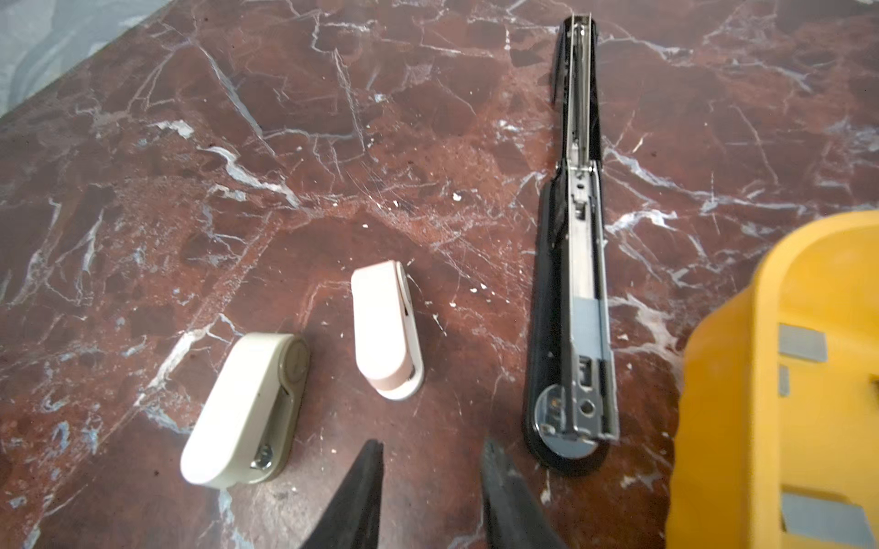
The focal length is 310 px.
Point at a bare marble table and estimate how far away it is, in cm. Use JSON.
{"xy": [239, 191], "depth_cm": 23.9}
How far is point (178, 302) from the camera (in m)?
0.203
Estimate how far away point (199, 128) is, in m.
0.279
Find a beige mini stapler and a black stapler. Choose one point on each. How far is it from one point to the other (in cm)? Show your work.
Beige mini stapler: at (243, 408), depth ≈ 13.2 cm
Black stapler: at (577, 266), depth ≈ 14.6 cm
Offset across the image ≈ 16.0 cm
Depth offset = 14.6 - 13.2 = 1.4 cm
Total distance = √(offset across the image² + depth offset²) = √(16.0² + 1.4²) = 16.1 cm
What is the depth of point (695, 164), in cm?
19.9
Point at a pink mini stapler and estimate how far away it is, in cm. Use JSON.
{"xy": [385, 328], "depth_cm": 13.7}
